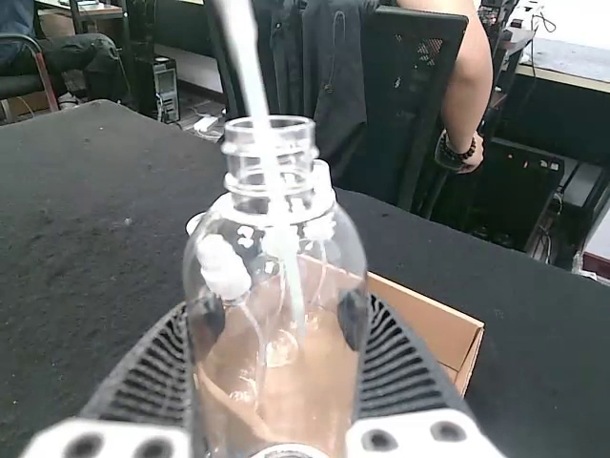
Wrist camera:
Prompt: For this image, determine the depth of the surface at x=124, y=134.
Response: Around 0.566 meters

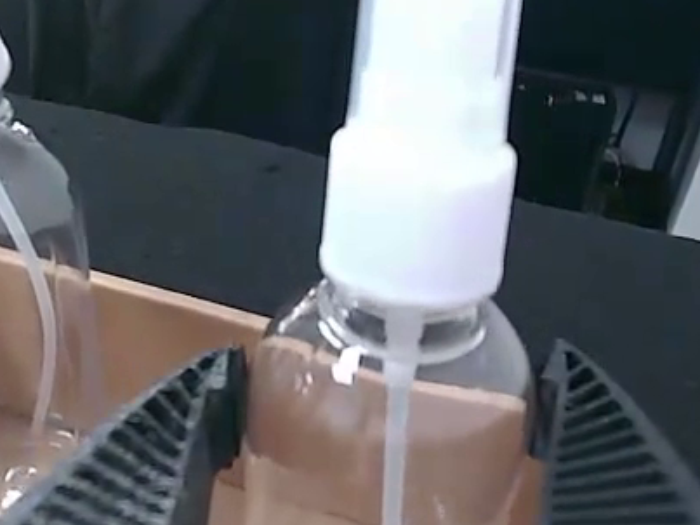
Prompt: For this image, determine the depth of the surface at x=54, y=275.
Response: Around 0.150 meters

